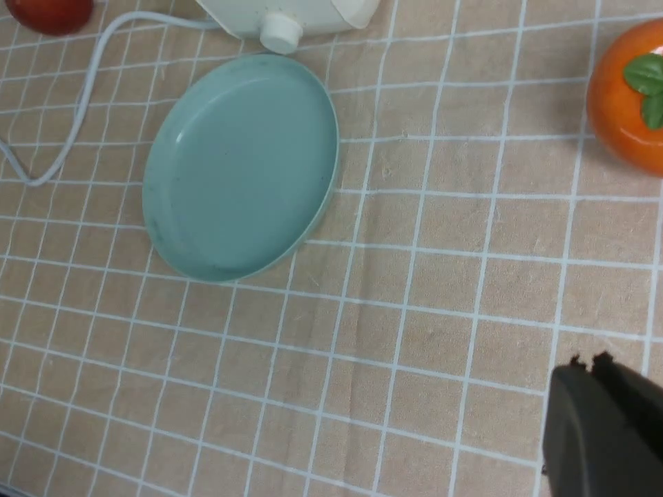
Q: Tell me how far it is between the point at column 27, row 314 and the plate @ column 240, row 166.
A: approx. 274 millimetres
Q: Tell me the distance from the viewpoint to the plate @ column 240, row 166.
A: approx. 503 millimetres
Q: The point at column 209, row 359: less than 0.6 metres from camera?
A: yes
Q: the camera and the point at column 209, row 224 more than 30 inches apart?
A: no
